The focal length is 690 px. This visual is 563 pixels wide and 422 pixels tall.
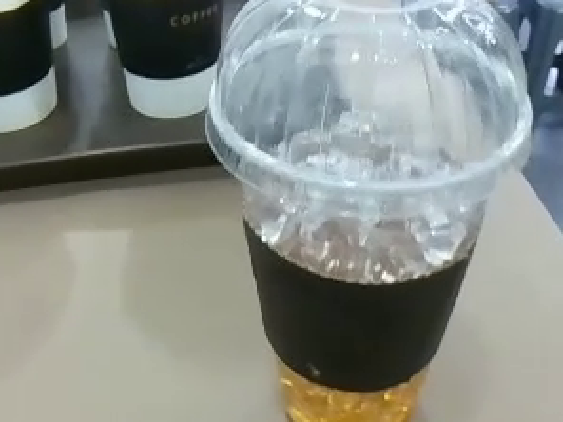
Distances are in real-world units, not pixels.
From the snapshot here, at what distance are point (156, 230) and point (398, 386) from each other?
0.182m

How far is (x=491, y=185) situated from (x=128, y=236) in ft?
0.790

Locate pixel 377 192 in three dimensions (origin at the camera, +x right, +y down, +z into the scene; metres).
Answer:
(0.023, -0.004, 0.162)

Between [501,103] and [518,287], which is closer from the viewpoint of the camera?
[501,103]

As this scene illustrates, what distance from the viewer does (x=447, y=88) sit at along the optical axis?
16.8 centimetres

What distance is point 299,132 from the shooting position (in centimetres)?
17.4

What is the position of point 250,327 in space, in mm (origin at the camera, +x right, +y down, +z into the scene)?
(-15, 54, 318)

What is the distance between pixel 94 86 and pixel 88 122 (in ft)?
0.168

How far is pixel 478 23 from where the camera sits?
6.83 inches

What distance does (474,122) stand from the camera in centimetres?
16.9

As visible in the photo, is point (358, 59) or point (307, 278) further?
point (307, 278)

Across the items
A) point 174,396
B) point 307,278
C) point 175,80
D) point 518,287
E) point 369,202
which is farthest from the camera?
point 175,80

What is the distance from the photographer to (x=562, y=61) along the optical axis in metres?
2.066

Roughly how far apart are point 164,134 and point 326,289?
0.269 metres

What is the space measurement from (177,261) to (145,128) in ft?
0.416

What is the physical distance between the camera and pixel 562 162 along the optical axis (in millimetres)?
1878

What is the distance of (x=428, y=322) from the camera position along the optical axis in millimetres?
209

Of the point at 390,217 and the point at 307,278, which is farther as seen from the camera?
the point at 307,278

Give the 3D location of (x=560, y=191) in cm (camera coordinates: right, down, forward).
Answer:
(76.0, -6.4, 178.0)

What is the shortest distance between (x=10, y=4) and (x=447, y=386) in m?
0.325

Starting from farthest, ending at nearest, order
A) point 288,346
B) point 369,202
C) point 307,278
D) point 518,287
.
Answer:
point 518,287, point 288,346, point 307,278, point 369,202

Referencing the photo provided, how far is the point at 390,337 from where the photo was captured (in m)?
0.207

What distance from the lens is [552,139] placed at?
1.974 metres
